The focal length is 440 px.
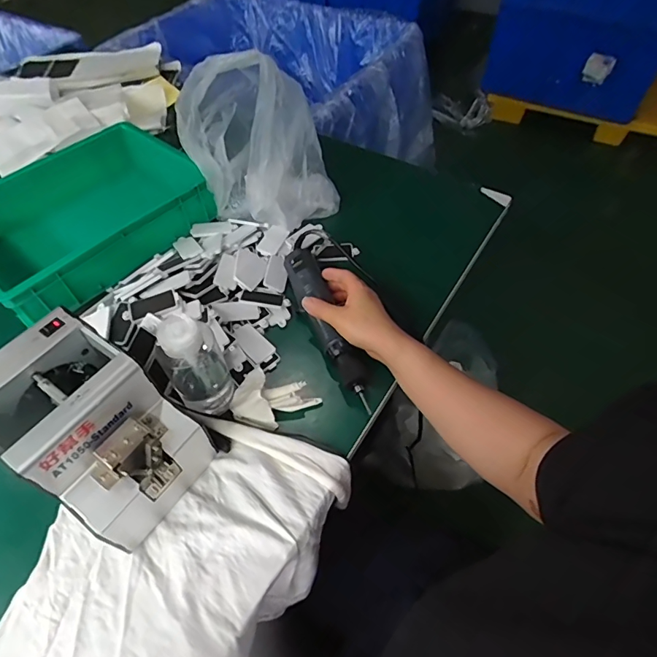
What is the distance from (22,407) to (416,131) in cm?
116.0

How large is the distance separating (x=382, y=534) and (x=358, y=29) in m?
1.362

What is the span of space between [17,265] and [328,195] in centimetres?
49.4

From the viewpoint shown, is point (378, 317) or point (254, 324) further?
point (254, 324)

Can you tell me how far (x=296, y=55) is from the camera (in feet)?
4.293

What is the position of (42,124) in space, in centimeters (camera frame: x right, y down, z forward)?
(-52.7, -37.6, 81.2)

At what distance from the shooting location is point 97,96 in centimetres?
87.5

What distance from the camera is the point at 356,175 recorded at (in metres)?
0.900

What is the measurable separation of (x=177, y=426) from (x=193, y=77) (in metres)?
0.482

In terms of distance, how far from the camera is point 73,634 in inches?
15.64

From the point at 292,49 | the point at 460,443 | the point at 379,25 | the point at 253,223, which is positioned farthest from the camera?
the point at 292,49

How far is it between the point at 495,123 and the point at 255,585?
2.375 metres

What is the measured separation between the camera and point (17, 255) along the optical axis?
690 millimetres

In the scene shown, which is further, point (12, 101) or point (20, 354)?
point (12, 101)

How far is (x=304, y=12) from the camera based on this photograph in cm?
122.2

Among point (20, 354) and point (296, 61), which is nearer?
point (20, 354)

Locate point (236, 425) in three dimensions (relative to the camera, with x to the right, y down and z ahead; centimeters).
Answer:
(-10.5, 11.0, 50.0)

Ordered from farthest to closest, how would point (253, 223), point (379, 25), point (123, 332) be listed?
1. point (379, 25)
2. point (253, 223)
3. point (123, 332)

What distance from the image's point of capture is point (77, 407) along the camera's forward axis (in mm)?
375

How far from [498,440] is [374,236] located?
0.624m

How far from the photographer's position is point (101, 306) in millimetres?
572

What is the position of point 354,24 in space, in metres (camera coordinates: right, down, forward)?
(0.069, -0.812, 1.176)

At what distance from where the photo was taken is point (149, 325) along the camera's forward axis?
523 millimetres
